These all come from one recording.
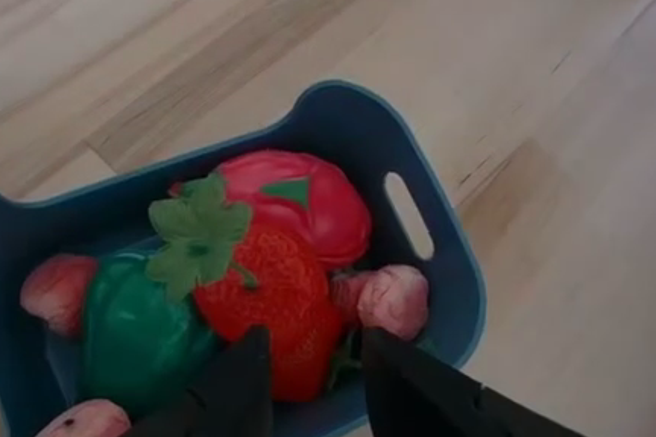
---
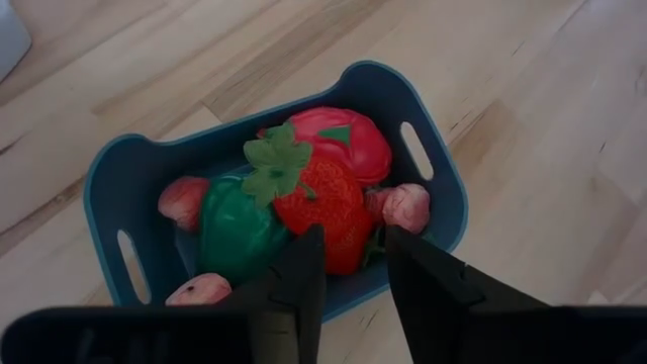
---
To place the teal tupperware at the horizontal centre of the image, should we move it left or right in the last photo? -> Left.
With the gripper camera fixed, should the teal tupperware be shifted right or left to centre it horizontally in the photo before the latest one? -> Left.
